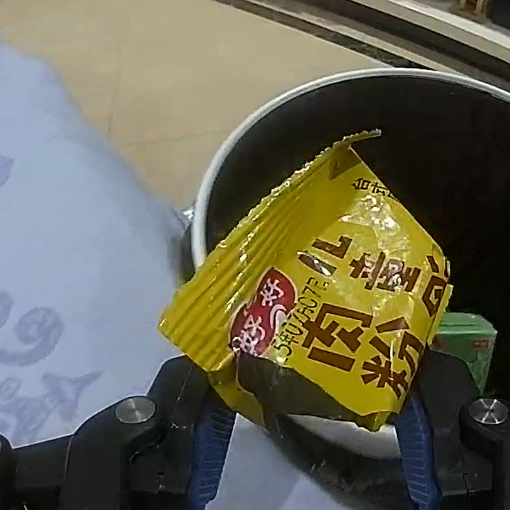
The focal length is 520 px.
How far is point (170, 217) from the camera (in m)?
0.25
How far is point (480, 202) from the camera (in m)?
0.31
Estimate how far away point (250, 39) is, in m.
1.23
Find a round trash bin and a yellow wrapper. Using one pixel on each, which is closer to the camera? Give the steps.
Round trash bin: pixel (453, 151), depth ≈ 30.0 cm
Yellow wrapper: pixel (317, 304), depth ≈ 8.4 cm
Comparison: 8.4 < 30.0
Closer: yellow wrapper
